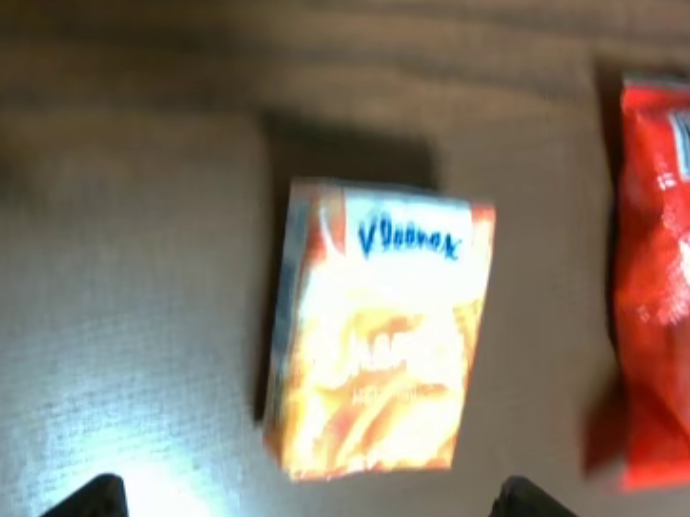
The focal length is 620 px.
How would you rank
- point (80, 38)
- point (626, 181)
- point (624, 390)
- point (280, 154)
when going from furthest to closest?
point (624, 390) → point (626, 181) → point (280, 154) → point (80, 38)

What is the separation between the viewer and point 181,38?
0.149 meters

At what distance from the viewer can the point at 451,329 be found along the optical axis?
0.531ft

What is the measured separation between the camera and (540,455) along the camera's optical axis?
23.0cm

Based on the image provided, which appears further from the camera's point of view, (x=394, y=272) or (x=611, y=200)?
(x=611, y=200)

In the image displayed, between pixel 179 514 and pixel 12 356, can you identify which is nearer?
pixel 12 356

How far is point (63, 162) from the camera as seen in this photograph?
0.141 m

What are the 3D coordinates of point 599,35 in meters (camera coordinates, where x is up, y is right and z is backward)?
(0.071, 0.081, -0.206)

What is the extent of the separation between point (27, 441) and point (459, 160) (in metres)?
0.143

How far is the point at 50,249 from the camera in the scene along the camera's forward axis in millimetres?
143

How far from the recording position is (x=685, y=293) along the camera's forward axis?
20.8 centimetres

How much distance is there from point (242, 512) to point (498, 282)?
0.357 feet

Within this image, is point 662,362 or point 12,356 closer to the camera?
point 12,356

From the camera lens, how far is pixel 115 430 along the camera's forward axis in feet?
0.514

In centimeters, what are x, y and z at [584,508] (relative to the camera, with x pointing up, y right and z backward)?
(-10.0, 9.5, -24.7)

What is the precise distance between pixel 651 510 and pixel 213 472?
0.653ft

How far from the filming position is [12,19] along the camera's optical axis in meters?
0.132

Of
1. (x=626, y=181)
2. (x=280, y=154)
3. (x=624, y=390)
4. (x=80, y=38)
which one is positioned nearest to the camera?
(x=80, y=38)

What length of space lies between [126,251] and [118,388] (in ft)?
0.118

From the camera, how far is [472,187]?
19.4 cm

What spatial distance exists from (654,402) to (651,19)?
131mm

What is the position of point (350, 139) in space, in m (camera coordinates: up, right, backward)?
(0.033, 0.001, -0.173)
